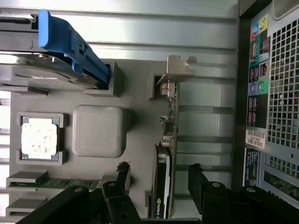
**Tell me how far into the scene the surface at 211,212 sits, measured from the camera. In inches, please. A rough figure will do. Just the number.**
3

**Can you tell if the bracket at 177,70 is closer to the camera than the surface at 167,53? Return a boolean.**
true

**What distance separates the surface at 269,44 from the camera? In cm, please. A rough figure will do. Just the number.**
19

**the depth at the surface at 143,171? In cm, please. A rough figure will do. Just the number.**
24

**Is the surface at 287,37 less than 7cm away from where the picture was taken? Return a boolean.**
false

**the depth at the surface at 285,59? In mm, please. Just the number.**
167

